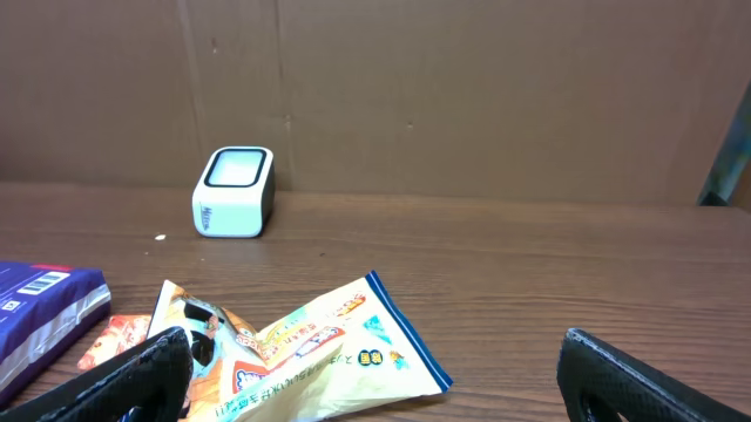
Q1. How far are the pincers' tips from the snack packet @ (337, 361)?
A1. 191 mm

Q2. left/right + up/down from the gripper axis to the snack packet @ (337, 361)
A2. 25 mm to the left, 139 mm down

